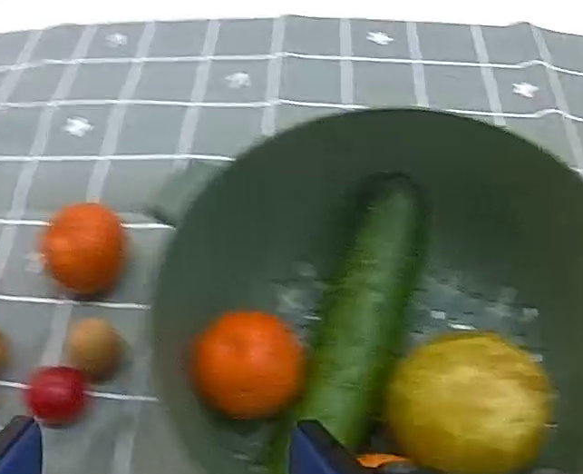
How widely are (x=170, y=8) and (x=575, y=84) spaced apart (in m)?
0.301

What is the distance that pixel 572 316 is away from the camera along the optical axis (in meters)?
0.288

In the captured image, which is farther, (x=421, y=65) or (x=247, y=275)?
(x=421, y=65)

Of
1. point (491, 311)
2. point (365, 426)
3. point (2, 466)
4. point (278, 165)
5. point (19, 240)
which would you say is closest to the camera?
point (2, 466)

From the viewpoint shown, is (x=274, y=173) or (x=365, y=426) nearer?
(x=365, y=426)

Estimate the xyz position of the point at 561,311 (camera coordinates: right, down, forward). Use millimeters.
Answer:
(125, 32, 294)

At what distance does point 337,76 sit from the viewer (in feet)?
1.428

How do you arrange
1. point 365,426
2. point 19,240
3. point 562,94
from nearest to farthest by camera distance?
point 365,426 < point 19,240 < point 562,94

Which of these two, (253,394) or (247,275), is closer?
(253,394)

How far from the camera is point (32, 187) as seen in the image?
387mm

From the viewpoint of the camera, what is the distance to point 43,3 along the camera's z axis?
0.516 metres

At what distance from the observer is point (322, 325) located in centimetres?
28.2

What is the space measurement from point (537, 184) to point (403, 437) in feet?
0.409

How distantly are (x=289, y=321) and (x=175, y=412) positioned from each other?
11.0 cm

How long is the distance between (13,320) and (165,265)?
0.129 m

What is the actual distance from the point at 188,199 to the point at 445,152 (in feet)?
0.390

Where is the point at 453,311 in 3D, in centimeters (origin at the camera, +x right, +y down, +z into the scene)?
(8.1, 3.5, 32.9)

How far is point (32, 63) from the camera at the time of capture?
466 millimetres

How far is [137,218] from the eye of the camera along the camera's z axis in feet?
1.215

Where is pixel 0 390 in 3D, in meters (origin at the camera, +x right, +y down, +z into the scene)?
(-0.142, 0.076, 0.308)

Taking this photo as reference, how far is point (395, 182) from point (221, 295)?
9.4 cm

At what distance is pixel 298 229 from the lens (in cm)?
32.1

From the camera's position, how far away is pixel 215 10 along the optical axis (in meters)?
0.490
